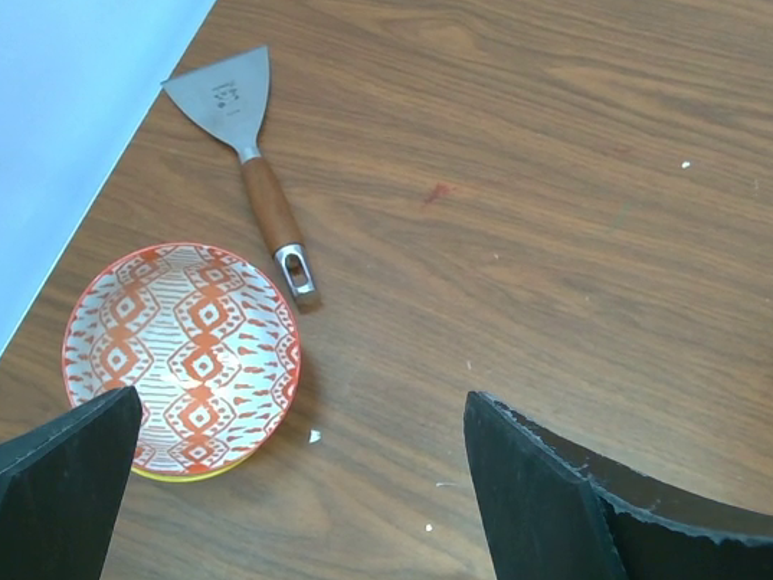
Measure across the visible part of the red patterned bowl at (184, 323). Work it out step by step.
True size ≈ 11.6 cm
Opposite edges: (104, 273), (264, 440)
Size in the image = √((264 - 104)² + (440 - 273)²) = 231 px
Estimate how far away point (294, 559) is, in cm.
33.3
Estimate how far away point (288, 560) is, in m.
0.333
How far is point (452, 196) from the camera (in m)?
0.397
